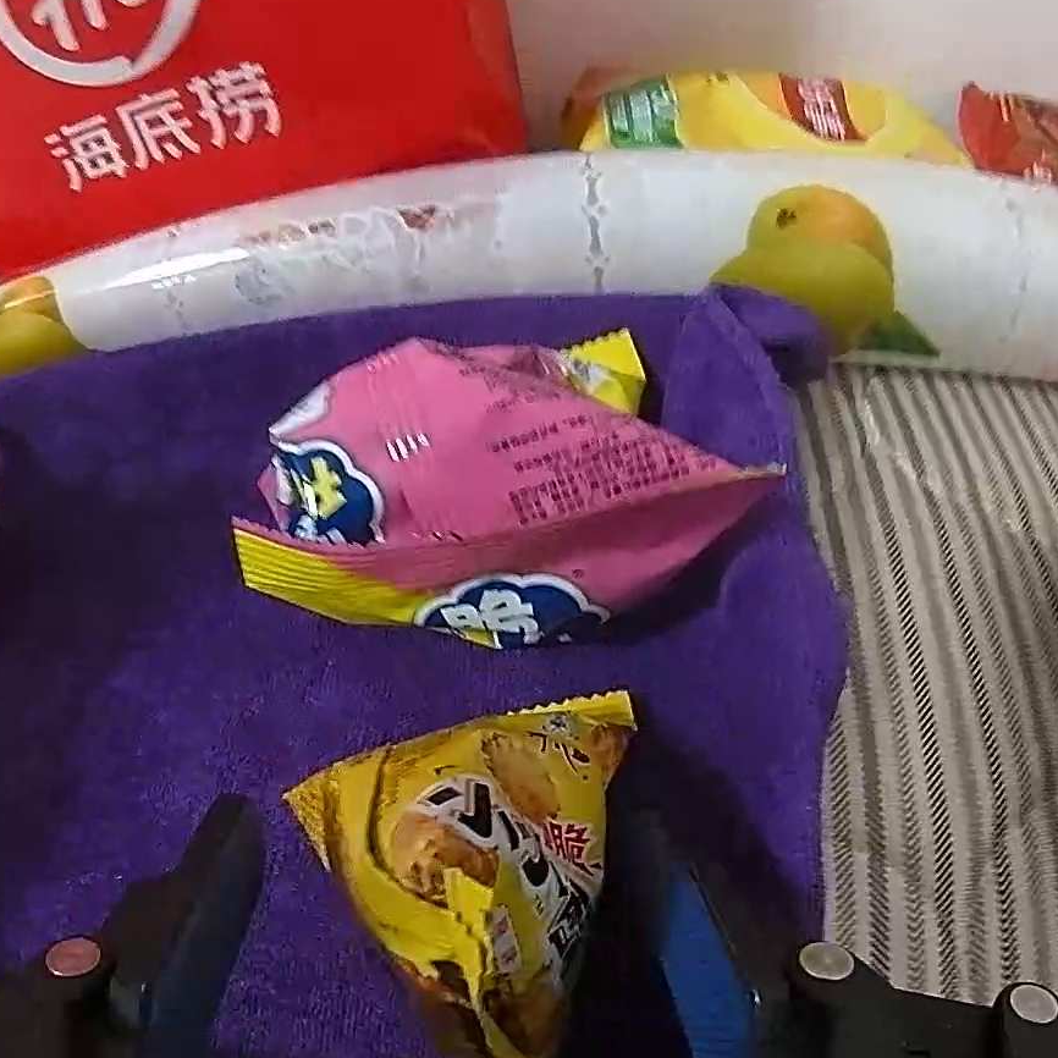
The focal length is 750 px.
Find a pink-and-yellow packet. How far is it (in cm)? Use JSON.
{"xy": [473, 522], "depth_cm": 12.7}
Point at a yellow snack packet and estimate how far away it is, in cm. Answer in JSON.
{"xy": [497, 876], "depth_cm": 9.1}
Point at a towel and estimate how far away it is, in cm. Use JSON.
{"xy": [94, 791], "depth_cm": 16.7}
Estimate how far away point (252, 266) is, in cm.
19.2
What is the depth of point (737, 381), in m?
0.151
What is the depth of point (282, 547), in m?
0.139
